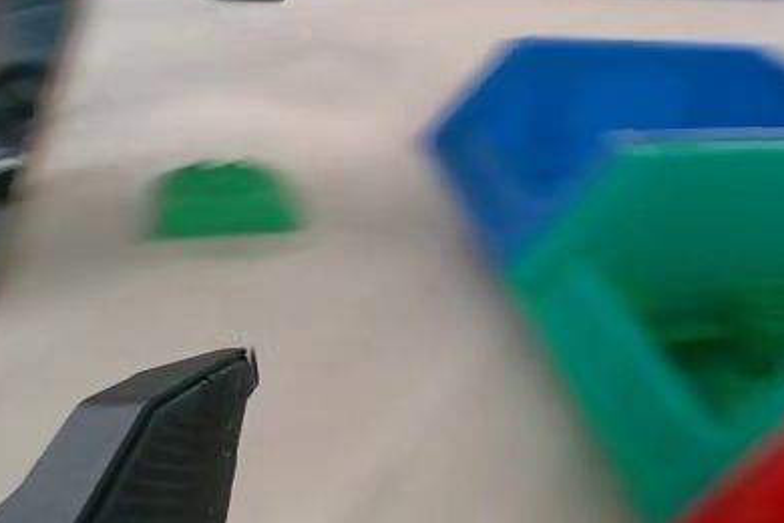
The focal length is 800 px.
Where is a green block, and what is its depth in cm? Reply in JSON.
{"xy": [204, 198], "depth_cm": 32.4}
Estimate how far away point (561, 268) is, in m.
0.263
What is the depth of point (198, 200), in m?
0.323
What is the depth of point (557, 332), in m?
0.255
